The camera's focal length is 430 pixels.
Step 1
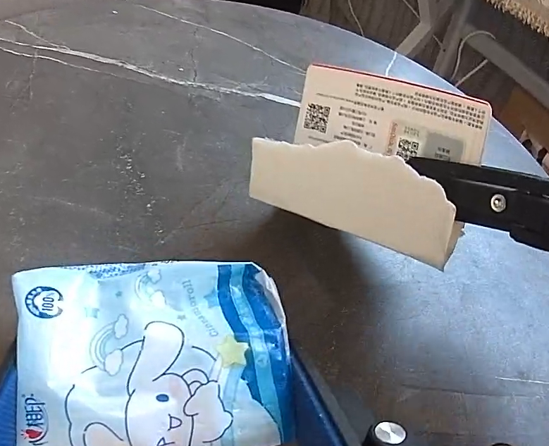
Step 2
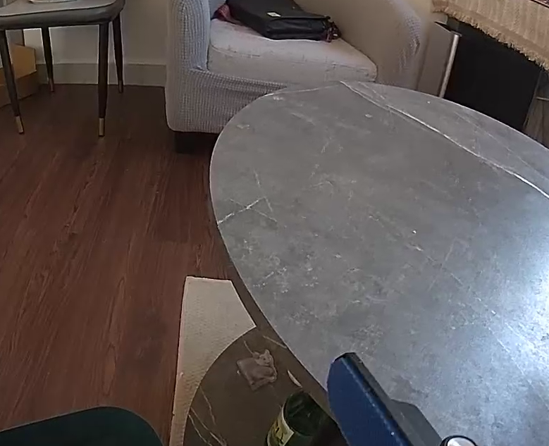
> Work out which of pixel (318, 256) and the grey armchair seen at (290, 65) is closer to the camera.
pixel (318, 256)
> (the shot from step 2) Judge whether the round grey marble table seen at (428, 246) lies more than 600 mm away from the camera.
No.
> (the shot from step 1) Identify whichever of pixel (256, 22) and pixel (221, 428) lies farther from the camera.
pixel (256, 22)
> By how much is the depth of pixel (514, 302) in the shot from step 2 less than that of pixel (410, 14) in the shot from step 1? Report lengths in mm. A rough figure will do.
1047
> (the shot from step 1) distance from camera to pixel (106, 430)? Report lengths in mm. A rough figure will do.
83
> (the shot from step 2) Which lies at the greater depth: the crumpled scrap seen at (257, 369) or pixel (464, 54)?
pixel (464, 54)
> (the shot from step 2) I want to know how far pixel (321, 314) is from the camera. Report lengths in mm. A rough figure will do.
203
